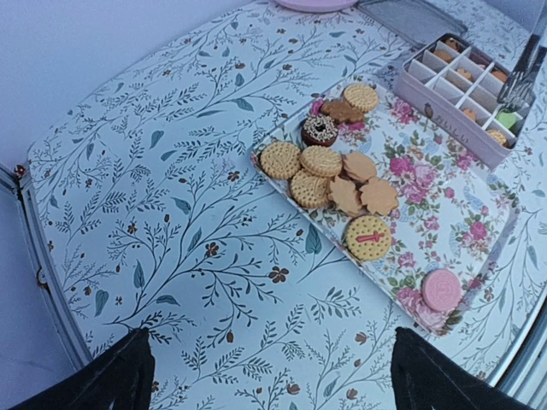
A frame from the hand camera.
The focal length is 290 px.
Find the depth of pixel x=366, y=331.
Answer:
25.4 centimetres
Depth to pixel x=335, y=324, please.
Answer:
26.0 centimetres
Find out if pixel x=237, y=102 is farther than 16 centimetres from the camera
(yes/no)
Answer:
yes
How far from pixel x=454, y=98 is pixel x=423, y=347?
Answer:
35.9 centimetres
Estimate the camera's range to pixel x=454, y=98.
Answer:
31.6 centimetres
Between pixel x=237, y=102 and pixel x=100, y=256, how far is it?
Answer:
27.1 centimetres
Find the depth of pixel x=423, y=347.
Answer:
7.4 centimetres
